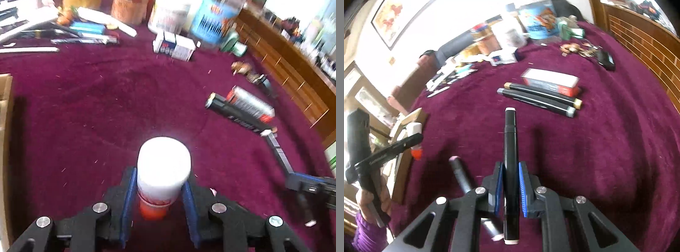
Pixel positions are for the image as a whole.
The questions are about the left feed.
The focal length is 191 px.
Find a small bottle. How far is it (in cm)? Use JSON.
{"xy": [163, 165], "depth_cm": 9.8}
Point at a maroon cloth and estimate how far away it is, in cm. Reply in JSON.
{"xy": [105, 107], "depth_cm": 23.9}
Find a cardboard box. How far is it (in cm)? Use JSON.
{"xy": [6, 94], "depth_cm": 15.6}
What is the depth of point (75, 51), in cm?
29.3
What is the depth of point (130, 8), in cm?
37.6
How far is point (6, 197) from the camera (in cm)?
11.5
